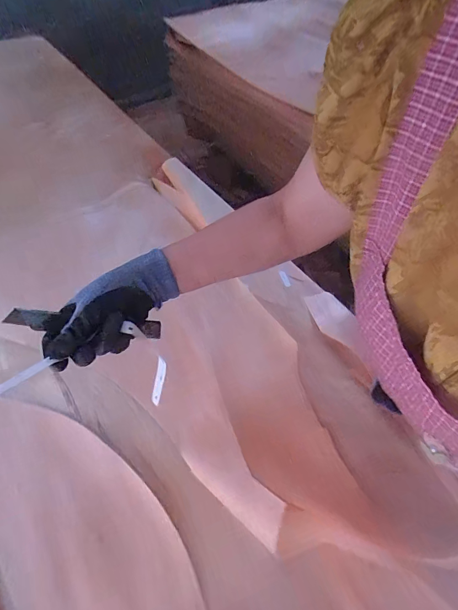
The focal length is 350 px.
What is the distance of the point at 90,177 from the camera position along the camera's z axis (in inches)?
37.38

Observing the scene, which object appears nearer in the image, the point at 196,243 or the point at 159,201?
the point at 196,243

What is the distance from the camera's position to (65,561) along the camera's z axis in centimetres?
40.4

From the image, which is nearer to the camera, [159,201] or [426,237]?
[426,237]

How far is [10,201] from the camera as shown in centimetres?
103.6

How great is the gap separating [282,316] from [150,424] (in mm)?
275

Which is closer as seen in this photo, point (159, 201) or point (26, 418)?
point (26, 418)

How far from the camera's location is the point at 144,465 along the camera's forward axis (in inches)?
18.13

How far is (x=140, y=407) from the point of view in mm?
502

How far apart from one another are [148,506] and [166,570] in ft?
0.233

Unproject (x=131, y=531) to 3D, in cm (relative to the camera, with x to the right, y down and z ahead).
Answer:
(-11.8, 27.4, 42.0)

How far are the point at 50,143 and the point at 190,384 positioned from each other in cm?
90.6

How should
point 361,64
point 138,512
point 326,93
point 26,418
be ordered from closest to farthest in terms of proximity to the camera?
1. point 361,64
2. point 326,93
3. point 138,512
4. point 26,418

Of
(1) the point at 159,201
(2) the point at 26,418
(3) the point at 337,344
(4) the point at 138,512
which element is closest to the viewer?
(4) the point at 138,512

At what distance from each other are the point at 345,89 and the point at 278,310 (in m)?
0.401

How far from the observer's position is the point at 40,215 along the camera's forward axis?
112.0 centimetres

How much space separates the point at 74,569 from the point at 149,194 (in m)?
0.654

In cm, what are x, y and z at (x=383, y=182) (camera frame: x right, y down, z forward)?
(11.4, -9.0, 25.7)

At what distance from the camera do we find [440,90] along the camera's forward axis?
205 millimetres

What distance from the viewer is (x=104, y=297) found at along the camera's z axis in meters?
0.384

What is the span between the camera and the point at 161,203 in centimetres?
77.5

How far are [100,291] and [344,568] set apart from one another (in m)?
0.446

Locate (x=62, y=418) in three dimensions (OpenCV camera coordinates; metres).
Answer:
(-0.234, 0.160, 0.489)
